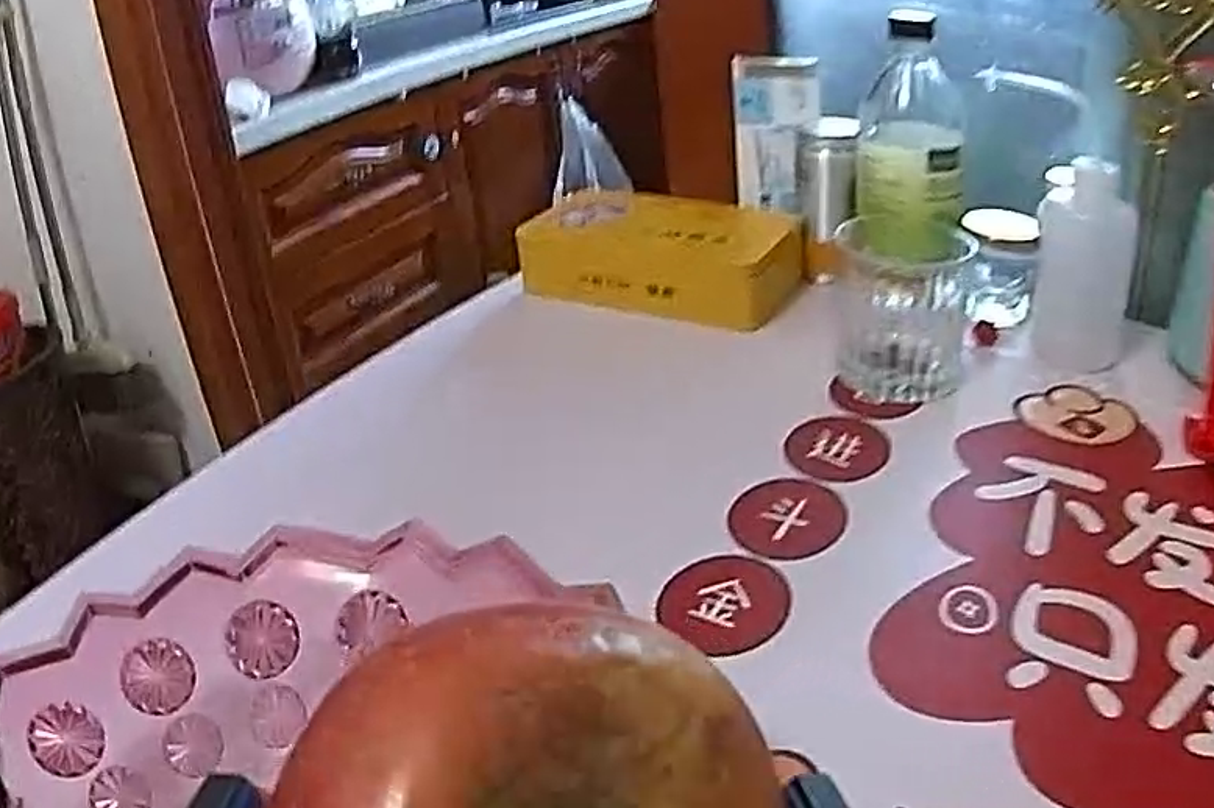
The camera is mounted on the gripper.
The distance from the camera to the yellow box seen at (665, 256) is 0.600 meters.
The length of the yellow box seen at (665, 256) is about 0.199 meters.
